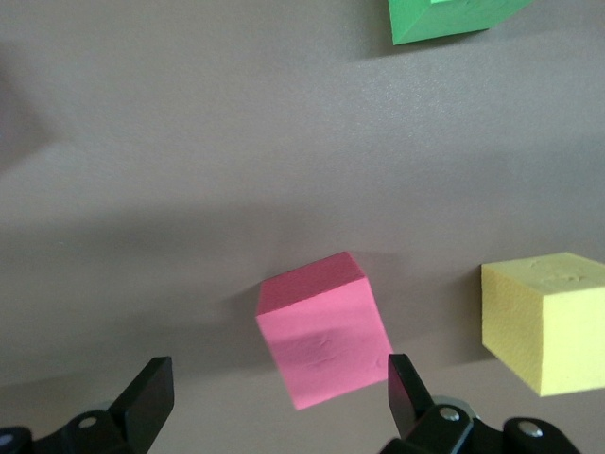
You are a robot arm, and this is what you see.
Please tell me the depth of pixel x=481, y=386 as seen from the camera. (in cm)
I'd say 26.6 centimeters.

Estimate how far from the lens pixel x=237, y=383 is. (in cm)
Pixel x=237, y=383 sits about 25.5 centimeters away.

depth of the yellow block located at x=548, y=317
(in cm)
It's roughly 19.6 centimeters from the lens.

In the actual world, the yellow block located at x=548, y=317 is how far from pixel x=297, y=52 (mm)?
That's roughly 206 millimeters.

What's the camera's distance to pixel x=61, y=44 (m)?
About 0.210 meters.

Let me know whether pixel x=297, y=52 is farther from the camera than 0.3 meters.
no

